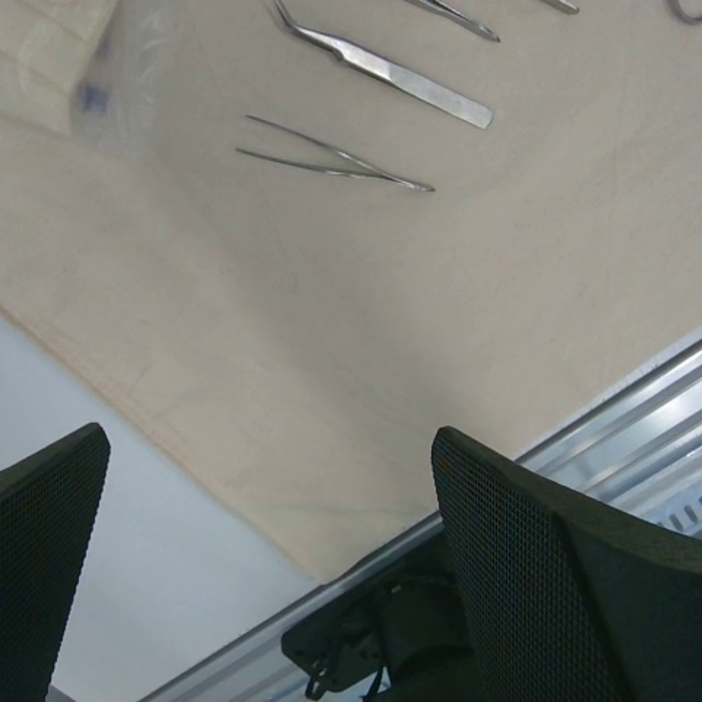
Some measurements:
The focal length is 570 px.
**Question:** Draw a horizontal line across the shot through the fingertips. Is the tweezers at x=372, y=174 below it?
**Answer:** No

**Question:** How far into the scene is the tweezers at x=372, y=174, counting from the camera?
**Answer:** 28.9 cm

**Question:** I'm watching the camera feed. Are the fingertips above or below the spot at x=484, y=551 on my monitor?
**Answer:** Above

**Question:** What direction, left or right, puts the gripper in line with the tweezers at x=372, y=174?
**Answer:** Right

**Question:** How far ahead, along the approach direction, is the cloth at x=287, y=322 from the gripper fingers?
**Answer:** 14.0 cm

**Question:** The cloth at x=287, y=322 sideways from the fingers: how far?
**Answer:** Right by 0.8 cm

